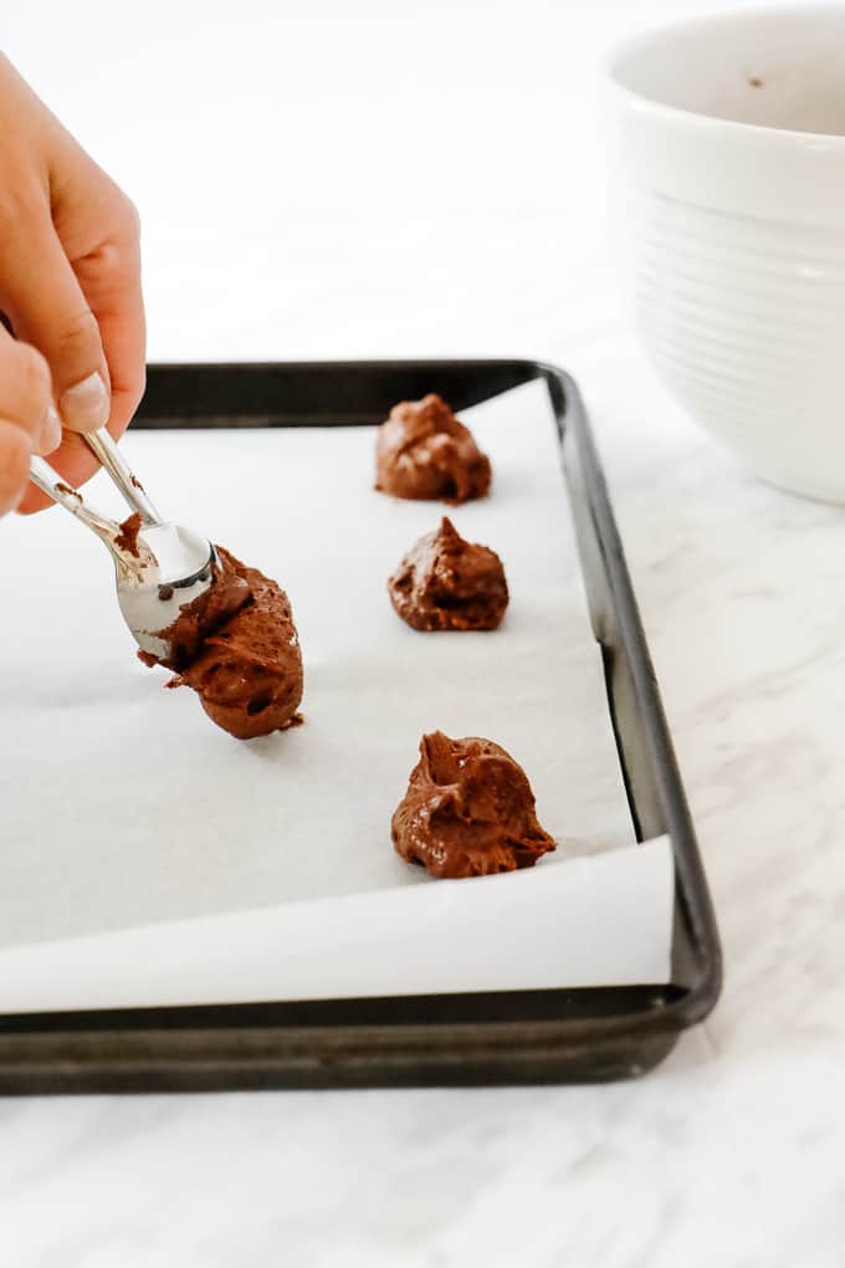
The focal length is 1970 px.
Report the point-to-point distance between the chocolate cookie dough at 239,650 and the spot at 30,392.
~10.6 centimeters
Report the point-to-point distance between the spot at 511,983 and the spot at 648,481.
~25.6 centimeters
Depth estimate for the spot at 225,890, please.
~48.3 centimeters
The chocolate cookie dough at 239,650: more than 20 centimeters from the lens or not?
yes
